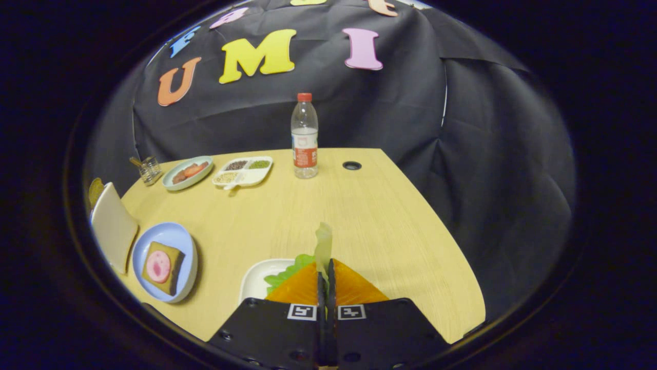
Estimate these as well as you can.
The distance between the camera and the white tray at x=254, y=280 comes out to 0.177 m.
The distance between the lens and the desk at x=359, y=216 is 0.311 m.
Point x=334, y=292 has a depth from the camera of 0.085 m.
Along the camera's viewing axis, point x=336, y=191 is 0.380 m out.
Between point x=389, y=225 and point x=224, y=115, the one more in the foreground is point x=389, y=225.
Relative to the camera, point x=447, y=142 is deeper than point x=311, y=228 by 0.344 m.
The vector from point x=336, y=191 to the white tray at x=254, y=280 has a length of 0.273 m.
